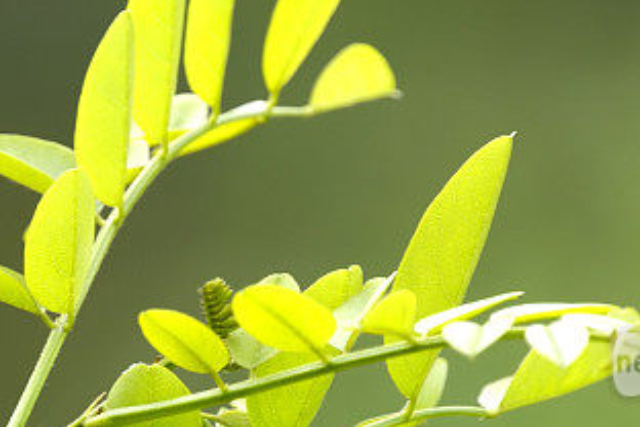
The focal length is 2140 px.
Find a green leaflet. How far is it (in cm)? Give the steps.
Location: (450, 247)
Edges: (394, 384), (499, 136)
Apparent size = √((499 − 394)² + (384 − 136)²) = 269 px
Physical size ≈ 2.8 cm
Distance from the camera = focal length × physical size / apparent size = 2140 × 2.8 / 269 = 22.3 cm
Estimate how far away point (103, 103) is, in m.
0.215
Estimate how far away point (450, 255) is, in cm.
22.5
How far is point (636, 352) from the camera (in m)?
0.206
